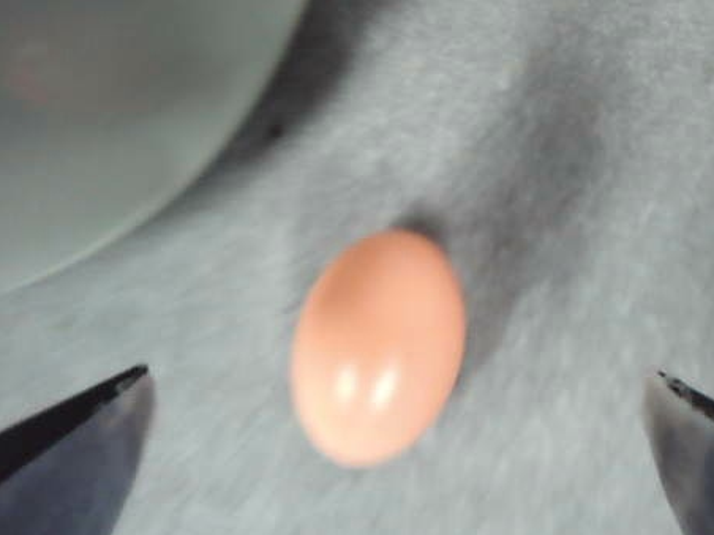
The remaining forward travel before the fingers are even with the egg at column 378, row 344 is 3.4 cm.
